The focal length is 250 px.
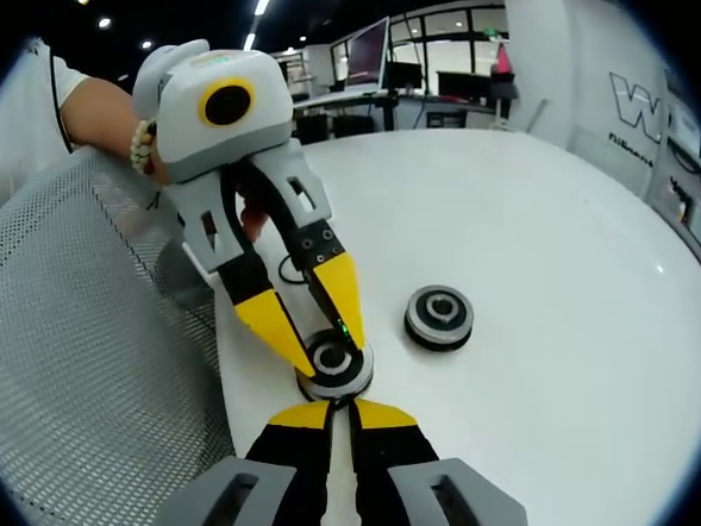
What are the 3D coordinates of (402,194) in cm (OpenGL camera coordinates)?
(6.5, 8.5, -29.8)

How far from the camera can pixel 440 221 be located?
247mm

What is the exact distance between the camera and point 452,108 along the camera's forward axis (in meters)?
1.72

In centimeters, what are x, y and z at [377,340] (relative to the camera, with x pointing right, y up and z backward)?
(1.7, -4.8, -14.8)

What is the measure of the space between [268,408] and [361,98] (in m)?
0.69

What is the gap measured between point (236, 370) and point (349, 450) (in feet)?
0.28

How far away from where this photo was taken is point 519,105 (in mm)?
1518

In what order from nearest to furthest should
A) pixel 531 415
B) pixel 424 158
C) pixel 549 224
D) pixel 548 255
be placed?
pixel 531 415 < pixel 548 255 < pixel 549 224 < pixel 424 158

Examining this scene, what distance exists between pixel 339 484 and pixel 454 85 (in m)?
3.52

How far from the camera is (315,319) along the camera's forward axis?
16.5 cm

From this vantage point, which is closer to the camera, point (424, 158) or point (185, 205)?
point (185, 205)

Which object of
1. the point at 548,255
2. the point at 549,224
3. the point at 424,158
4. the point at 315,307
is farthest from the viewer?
the point at 424,158

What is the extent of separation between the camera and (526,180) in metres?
0.35

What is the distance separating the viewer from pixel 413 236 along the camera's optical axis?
229 millimetres

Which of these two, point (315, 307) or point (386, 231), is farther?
point (386, 231)

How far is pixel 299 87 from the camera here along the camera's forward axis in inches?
139.83

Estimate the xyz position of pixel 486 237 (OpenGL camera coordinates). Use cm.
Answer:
(13.4, 2.7, -22.3)

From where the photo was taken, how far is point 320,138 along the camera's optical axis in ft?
10.31

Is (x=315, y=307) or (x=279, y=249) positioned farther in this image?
(x=279, y=249)

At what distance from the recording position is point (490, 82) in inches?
61.74

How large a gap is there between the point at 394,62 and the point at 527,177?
97.56 inches

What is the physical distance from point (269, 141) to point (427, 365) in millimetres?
154

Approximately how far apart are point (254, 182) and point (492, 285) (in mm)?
184
